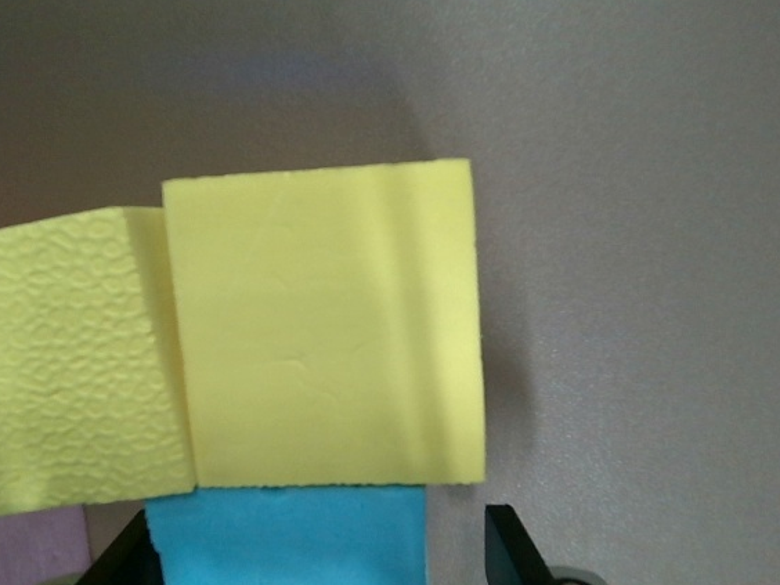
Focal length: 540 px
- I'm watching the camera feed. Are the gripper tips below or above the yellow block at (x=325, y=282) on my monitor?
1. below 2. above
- 1
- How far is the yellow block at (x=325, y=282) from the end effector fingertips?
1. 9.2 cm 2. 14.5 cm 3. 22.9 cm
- 1
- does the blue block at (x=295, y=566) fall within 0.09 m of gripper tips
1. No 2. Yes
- 2
